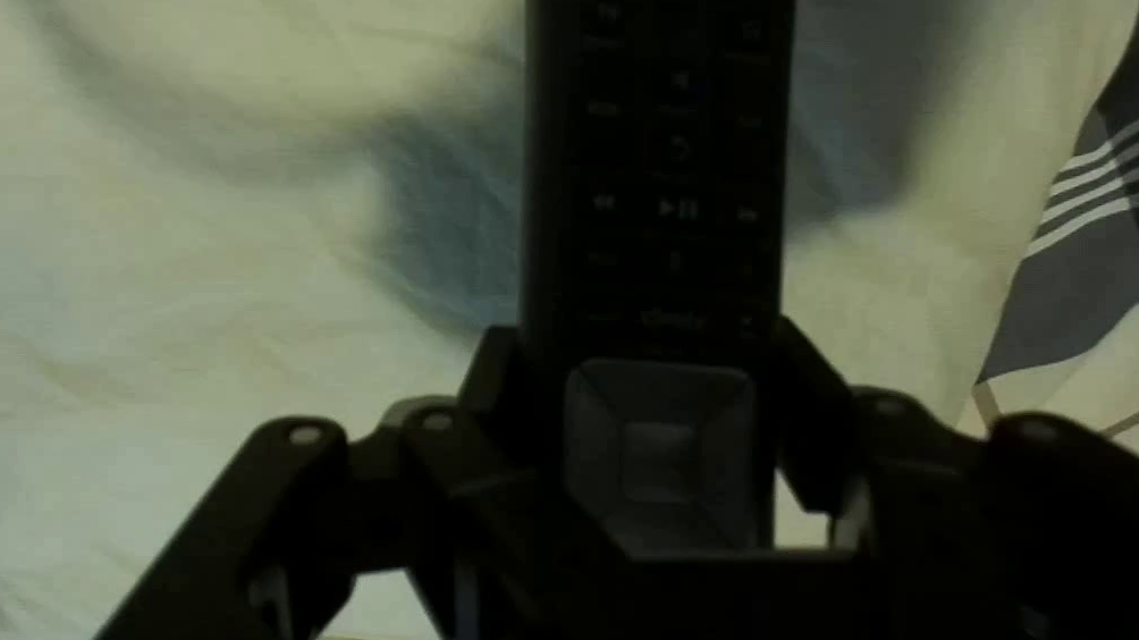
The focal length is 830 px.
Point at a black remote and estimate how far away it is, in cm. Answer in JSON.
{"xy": [658, 44], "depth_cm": 14.3}
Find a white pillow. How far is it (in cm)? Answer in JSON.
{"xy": [144, 61], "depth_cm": 23.1}
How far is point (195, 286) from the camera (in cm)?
27.1
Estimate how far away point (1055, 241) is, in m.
0.350
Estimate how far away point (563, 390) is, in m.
0.136
